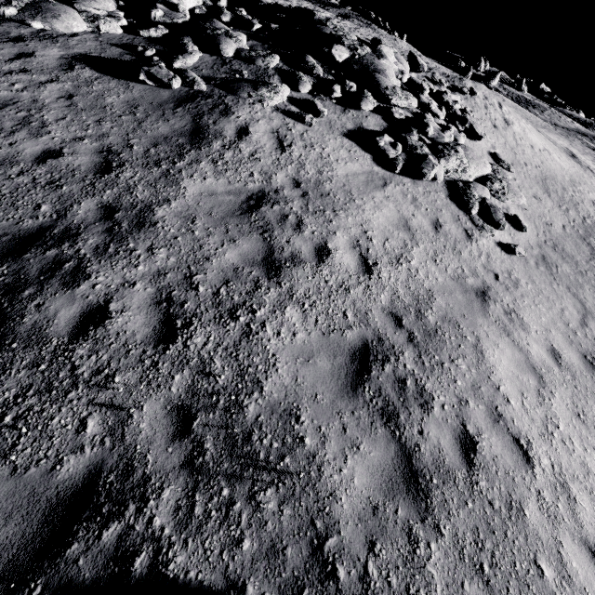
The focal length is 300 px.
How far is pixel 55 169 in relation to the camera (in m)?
5.82

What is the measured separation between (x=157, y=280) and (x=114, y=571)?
11.8 ft

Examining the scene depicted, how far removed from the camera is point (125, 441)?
3508 millimetres

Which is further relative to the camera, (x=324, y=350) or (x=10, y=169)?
(x=10, y=169)

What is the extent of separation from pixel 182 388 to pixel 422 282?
216 inches

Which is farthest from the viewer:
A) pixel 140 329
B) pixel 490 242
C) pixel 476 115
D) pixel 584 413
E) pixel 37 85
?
pixel 476 115

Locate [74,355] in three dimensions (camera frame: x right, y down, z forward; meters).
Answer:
(-2.94, 0.77, 3.93)

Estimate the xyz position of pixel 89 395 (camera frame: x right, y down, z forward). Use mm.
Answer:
(-2585, 1220, 3701)

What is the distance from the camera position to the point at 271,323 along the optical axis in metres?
4.94

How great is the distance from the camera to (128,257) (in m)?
5.01

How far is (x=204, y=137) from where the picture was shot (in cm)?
732

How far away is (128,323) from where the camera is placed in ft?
14.3

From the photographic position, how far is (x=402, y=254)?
7.14 meters

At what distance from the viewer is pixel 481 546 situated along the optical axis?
145 inches

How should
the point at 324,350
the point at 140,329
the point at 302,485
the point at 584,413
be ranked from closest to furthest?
the point at 302,485
the point at 140,329
the point at 324,350
the point at 584,413

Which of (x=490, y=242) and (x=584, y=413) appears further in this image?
(x=490, y=242)

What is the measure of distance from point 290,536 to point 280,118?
372 inches

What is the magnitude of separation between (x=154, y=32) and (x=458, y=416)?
1343 cm

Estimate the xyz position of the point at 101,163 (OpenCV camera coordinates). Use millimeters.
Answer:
(-4070, -2794, 6188)

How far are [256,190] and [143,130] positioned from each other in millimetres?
3058

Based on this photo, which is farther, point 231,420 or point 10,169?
point 10,169

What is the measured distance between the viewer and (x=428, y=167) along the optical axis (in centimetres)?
920

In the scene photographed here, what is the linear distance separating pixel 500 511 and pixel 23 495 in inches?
224
